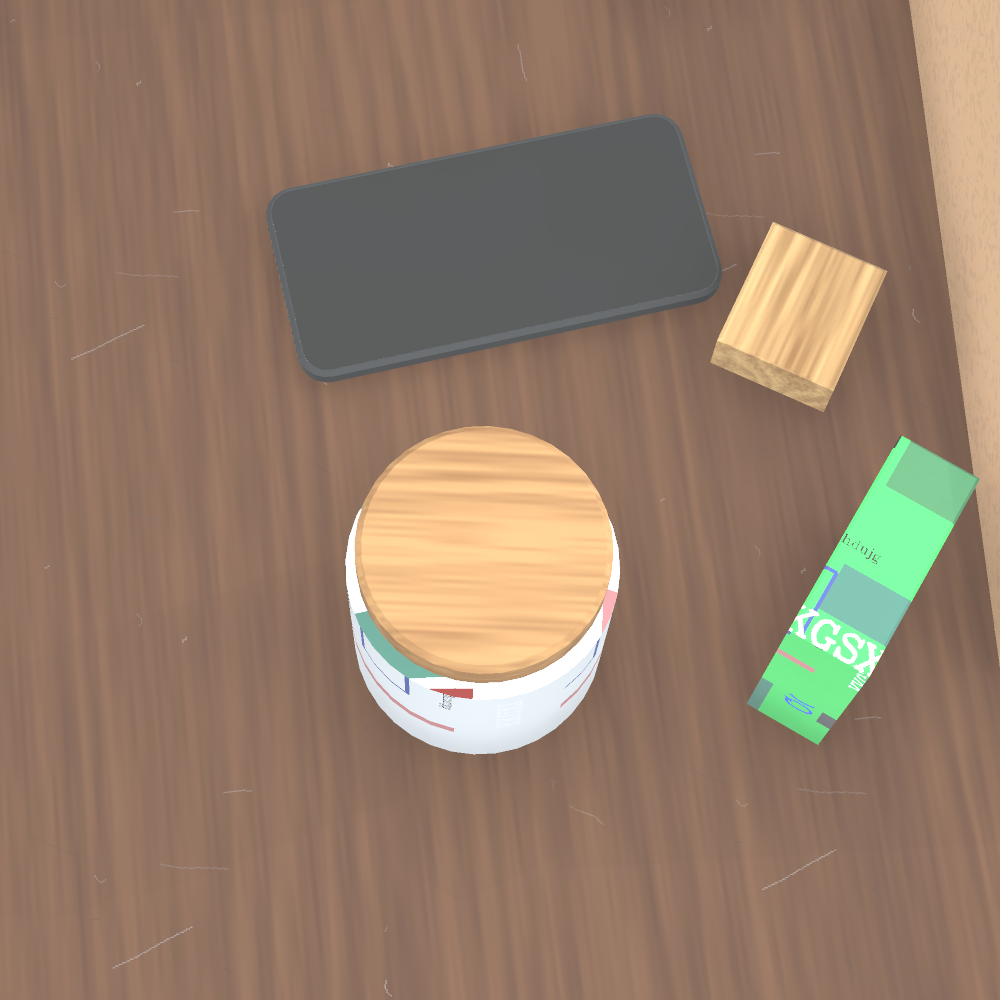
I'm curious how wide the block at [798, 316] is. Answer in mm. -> 42
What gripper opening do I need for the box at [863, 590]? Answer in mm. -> 26
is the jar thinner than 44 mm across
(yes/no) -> No.
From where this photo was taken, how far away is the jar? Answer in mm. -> 638
